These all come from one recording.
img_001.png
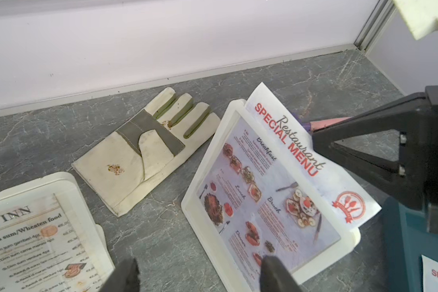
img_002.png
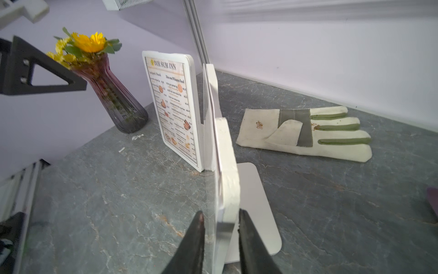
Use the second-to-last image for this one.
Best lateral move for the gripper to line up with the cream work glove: left.
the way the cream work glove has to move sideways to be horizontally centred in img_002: left.
